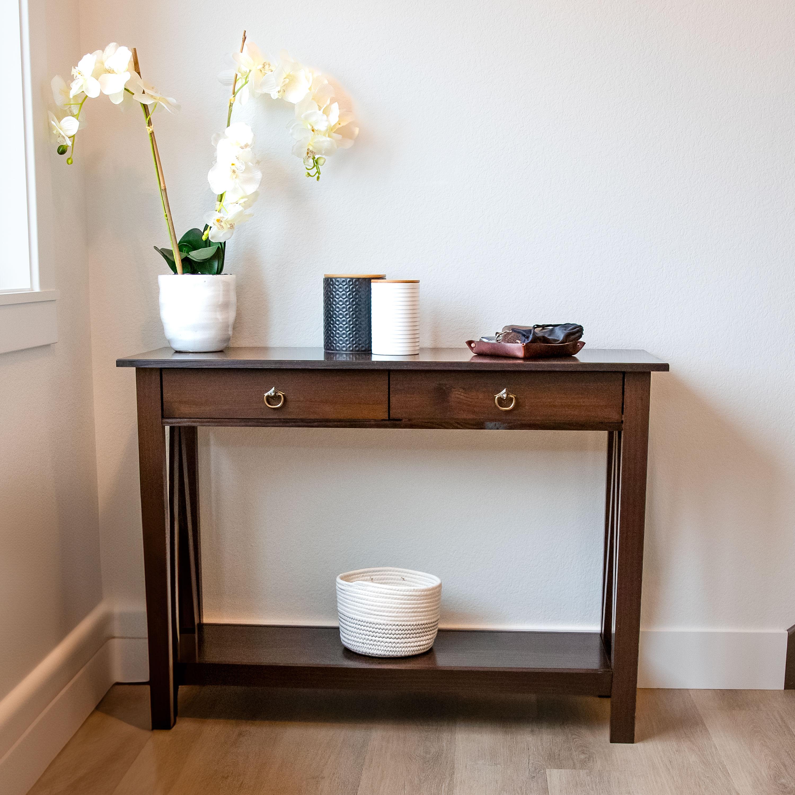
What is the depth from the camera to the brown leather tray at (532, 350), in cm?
172.3
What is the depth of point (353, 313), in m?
1.839
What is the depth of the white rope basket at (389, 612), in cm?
184.5
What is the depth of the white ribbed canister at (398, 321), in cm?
177.7
